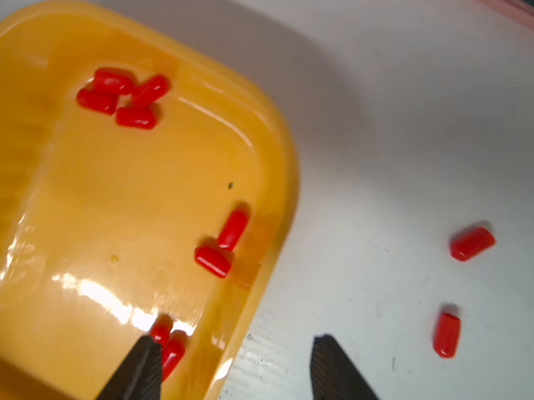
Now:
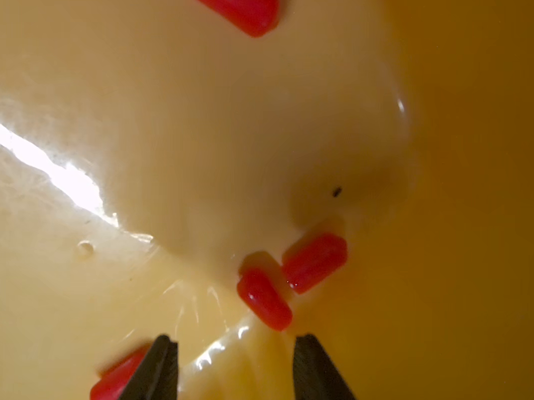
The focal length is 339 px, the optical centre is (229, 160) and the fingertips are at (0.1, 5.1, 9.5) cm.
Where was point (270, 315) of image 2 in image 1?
[219, 270]
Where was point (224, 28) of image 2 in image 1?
[137, 133]
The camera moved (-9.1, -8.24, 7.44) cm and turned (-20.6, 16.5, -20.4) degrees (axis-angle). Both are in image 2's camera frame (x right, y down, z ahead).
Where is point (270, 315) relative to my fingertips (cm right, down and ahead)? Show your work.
Same point in image 1: (219, 270)
Lens distortion: small
Without the rotation = (219, 270) rotated by (20.6, -16.5, 20.4) degrees = (104, 121)
Disparity in y = 121 - 315 = -194 px
Pixels from centre = 121 - 160 = -39 px
Depth = (focal length * move down - pixels from centre * move ahead) / disparity = (339 * (-8.24) - (-39) * 7.44) / (-194) = (-2793.36 - (-290.16)) / (-194) = -2503.2 / (-194) = 12.9 cm
Right of the camera: about 1.6 cm
Down from the camera: about 5.5 cm
Offset = (right, down, depth) - fingertips = (1.6, 5.5, 12.9) - (0.1, 5.1, 9.5) = (1.5, 0.4, 3.4) cm
Between the fingers? no
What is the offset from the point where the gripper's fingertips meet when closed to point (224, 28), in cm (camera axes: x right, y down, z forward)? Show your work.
Same point in image 1: (137, 133)
Lens distortion: small
Without the rotation = (137, 133) rotated by (20.6, -16.5, 20.4) degrees = (46, -72)
Disparity in x = 46 - 224 = -178 px
Pixels from centre = 46 - 229 = -183 px
Depth = (focal length * move right - pixels from centre * move ahead) / disparity = (339 * (-9.1) - (-183) * 7.44) / (-178) = (-3084.9 - (-1361.52)) / (-178) = -1723.38 / (-178) = 9.7 cm
Right of the camera: about -0.1 cm
Down from the camera: about -3.5 cm
Offset = (right, down, depth) - fingertips = (-0.1, -3.5, 9.7) - (0.1, 5.1, 9.5) = (-0.2, -8.6, 0.2) cm
Between the fingers? no
